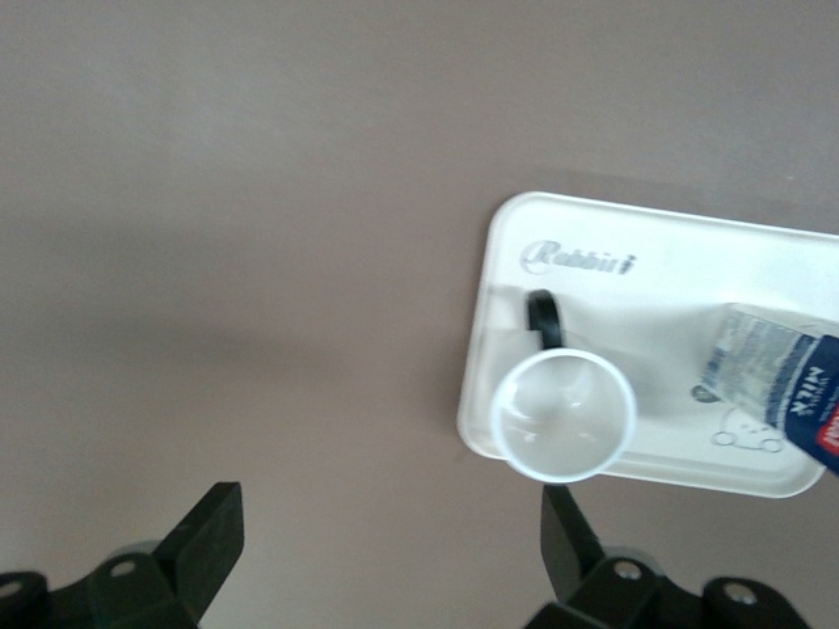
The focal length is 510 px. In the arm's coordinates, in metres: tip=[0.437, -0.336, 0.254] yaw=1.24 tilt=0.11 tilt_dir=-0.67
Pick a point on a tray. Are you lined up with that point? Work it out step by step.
Tray: pixel (643, 278)
Spot straight below the gripper: (422, 336)
Error right in the image: about 0.177 m
Error up in the image: about 0.045 m
Image right, in the arm's axes = (cos(yaw), sin(yaw)) = (cos(1.24), sin(1.24)) = (0.325, 0.946)
Image up, in the arm's axes = (-sin(yaw), cos(yaw)) = (-0.946, 0.325)
Move = error right * image right + error up * image up = 0.177 * (0.325, 0.946) + 0.045 * (-0.946, 0.325) = (0.015, 0.182) m
New position = tip + move = (0.437, -0.336) + (0.015, 0.182) = (0.452, -0.154) m
Length of the move = sqrt(0.015^2 + 0.182^2) = 0.183 m
Lined up (within 0.02 m)? 0.183 >= 0.02, so no
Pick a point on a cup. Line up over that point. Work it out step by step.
Cup: pixel (564, 409)
Spot straight below the gripper: (422, 336)
Error right in the image: about 0.119 m
Error up in the image: about -0.065 m
Image right, in the arm's axes = (cos(yaw), sin(yaw)) = (cos(1.24), sin(1.24)) = (0.325, 0.946)
Image up, in the arm's axes = (-sin(yaw), cos(yaw)) = (-0.946, 0.325)
Move = error right * image right + error up * image up = 0.119 * (0.325, 0.946) + (-0.065) * (-0.946, 0.325) = (0.100, 0.091) m
New position = tip + move = (0.437, -0.336) + (0.100, 0.091) = (0.537, -0.245) m
Length of the move = sqrt(0.100^2 + 0.091^2) = 0.135 m
Lined up before the move (within 0.02 m)? 0.135 >= 0.02, so no
